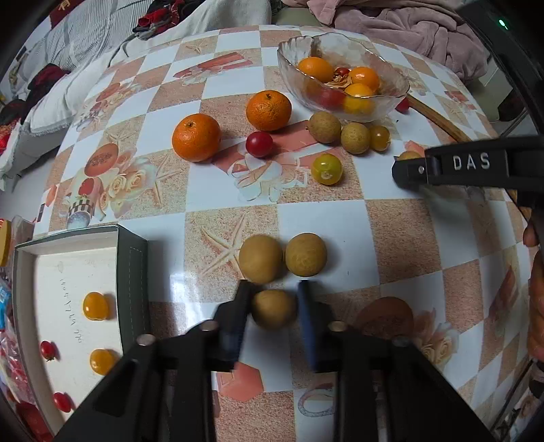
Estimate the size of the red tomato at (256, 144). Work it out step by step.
Actual size ≈ 2.0 cm
Edge pixels: (245, 144), (273, 144)
Size in pixels = 273 - 245 = 28 px
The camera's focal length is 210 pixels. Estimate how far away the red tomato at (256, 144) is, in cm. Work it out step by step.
Depth = focal length * actual size / size in pixels = 210 * 2.0 / 28 = 15.0 cm
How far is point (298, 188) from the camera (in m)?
0.15
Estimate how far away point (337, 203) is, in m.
0.15
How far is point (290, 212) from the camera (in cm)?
14.5
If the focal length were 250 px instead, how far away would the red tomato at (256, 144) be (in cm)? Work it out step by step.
Depth = focal length * actual size / size in pixels = 250 * 2.0 / 28 = 17.9 cm
